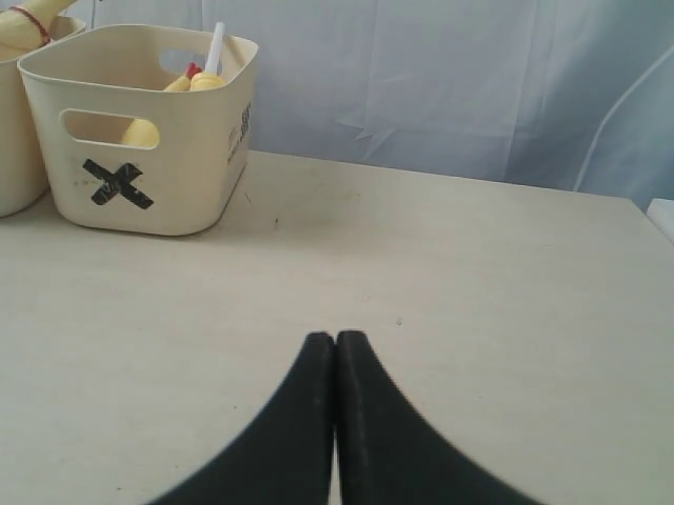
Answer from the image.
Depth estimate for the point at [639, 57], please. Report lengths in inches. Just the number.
27
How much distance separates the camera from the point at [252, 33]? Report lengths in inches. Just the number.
29
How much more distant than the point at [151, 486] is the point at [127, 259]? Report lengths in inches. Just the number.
7
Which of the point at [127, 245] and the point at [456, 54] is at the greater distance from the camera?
point at [456, 54]
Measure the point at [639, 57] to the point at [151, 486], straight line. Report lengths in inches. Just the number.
29
